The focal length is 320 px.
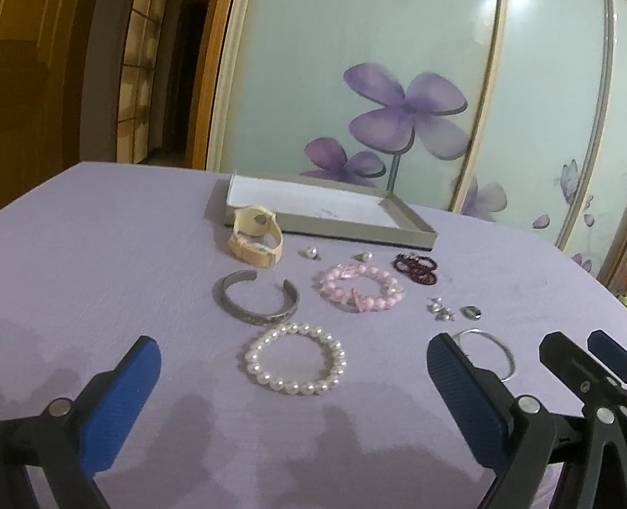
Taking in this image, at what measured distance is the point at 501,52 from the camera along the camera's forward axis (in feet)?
2.657

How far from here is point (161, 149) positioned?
3398 mm

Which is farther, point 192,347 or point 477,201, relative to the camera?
point 477,201

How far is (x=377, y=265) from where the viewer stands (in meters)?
0.375

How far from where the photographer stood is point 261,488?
5.11 inches

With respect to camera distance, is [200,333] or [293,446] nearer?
[293,446]

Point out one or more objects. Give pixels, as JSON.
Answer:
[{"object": "pearl bracelet", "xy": [294, 358]}]

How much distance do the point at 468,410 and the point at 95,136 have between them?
254.0 centimetres

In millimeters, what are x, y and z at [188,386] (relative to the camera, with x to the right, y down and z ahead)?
(-76, 82, 176)

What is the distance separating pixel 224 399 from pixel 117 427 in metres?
0.114

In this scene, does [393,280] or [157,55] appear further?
[157,55]

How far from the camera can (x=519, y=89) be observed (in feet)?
2.907

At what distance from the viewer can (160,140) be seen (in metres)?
3.311

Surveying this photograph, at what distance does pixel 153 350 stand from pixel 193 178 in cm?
48.3

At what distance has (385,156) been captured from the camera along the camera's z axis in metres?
0.949

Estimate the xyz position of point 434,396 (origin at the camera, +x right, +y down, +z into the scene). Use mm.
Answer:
(91, 105, 210)

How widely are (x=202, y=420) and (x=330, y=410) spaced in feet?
0.259

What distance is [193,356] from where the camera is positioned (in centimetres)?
19.8
